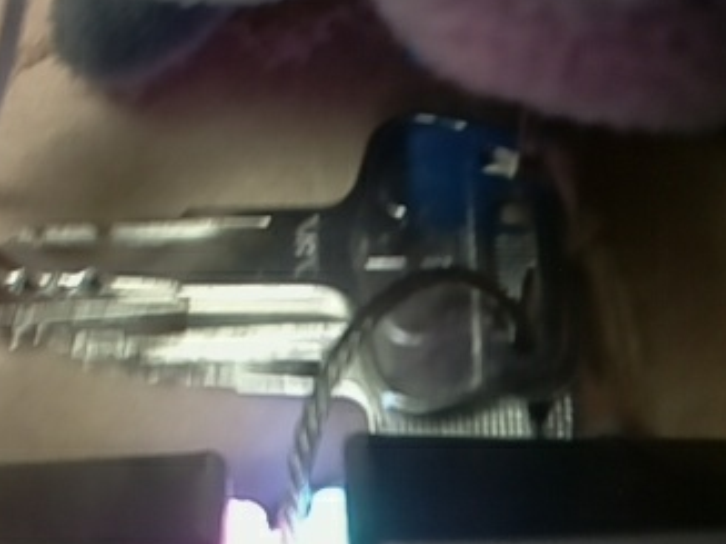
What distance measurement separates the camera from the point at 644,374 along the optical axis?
0.075 m

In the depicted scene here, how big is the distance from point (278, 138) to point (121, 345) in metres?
0.026

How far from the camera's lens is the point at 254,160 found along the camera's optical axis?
0.074m

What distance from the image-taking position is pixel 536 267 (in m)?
0.072

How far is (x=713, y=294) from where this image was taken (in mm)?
76

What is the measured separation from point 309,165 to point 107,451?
3.5 centimetres

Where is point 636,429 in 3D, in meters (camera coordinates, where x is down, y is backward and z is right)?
(0.015, -0.074, 0.026)

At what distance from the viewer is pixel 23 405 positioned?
0.230ft

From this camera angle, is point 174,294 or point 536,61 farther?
point 174,294

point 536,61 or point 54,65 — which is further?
point 54,65

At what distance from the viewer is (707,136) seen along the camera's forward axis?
7.7 centimetres

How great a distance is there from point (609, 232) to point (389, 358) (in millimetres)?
25

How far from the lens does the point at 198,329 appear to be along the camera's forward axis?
0.234ft

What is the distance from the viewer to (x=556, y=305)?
7.2cm

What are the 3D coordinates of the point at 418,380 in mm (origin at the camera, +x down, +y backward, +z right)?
(10, -71, 5)

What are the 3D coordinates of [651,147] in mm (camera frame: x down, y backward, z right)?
(-12, -76, 29)

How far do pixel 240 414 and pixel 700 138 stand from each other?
5.4cm

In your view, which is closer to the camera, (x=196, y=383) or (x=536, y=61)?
(x=536, y=61)

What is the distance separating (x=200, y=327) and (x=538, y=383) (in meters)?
0.033

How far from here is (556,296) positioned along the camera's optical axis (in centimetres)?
7.2

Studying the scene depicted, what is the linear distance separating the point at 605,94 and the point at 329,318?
41 mm
